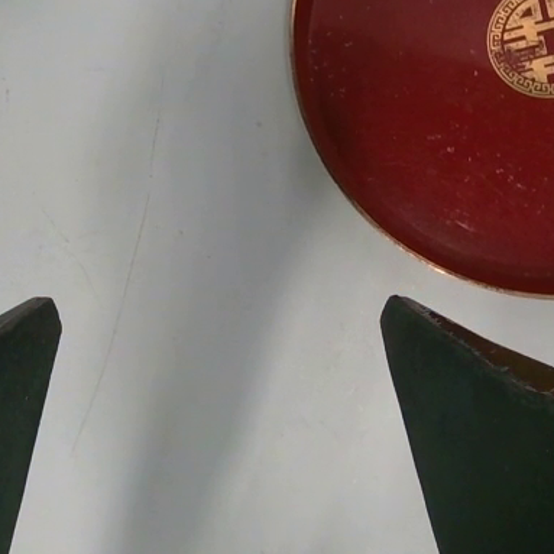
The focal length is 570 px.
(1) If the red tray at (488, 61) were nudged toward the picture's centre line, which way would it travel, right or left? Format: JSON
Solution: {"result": "left"}
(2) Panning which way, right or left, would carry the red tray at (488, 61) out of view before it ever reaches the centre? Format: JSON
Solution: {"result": "left"}
